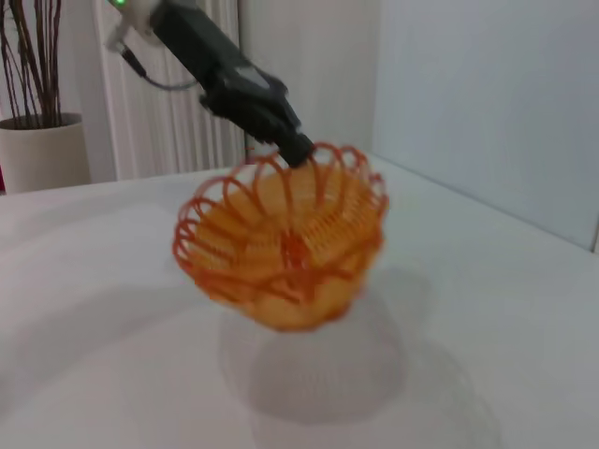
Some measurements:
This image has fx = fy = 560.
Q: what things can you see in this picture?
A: there's an orange basket with a looped rim and something red inside, a black gripper or arm, a pot with thin dark stems, and a pale curtain or ribbed panel.
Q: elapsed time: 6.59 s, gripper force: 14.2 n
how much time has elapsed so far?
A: 6.59 s have elapsed so far.
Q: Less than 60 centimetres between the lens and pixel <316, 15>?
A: No.
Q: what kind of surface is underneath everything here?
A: a smooth white tabletop
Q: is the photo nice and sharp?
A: no, it's pretty soft and blurry, especially around the middle.
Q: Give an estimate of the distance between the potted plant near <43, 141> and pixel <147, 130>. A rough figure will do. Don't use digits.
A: Forty-two centimetres.
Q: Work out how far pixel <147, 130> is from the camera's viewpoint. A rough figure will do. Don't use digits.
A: One hundred seventy-four centimetres.
